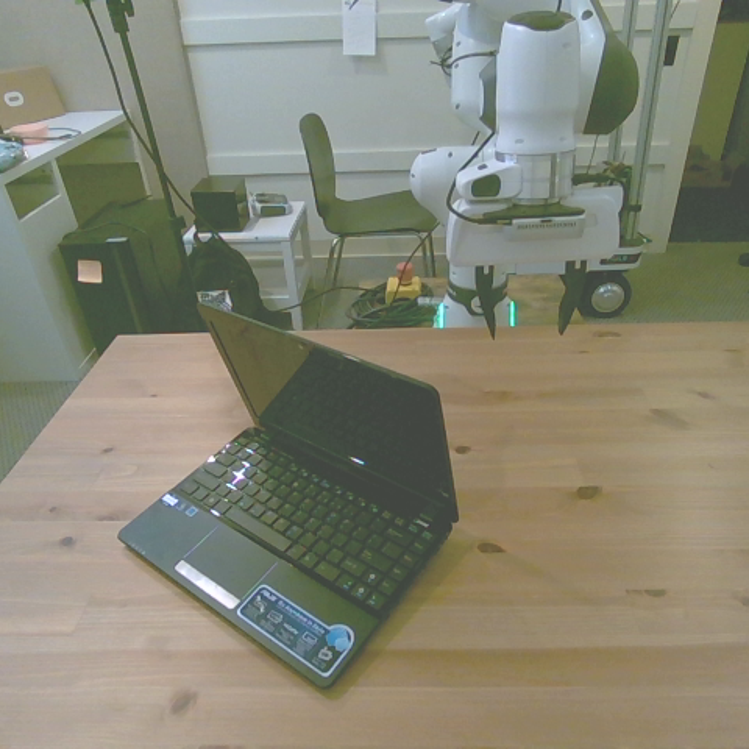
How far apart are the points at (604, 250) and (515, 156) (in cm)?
15.3
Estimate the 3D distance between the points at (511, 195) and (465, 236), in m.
0.068
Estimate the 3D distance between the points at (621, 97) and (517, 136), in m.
0.145
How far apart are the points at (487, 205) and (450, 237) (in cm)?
5.5
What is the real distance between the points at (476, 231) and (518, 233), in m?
0.048
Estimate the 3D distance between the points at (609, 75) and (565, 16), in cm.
10.4
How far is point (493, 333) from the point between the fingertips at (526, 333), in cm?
4.5
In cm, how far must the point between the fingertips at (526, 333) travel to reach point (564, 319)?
4.9
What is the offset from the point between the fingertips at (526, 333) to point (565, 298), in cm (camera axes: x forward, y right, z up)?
-3.4, 3.9, 3.9
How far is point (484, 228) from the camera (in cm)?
69.1
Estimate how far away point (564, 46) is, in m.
0.585
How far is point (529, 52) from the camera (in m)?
0.589
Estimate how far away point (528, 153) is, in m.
0.629
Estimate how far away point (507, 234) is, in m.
0.692
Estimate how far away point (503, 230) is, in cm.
69.2
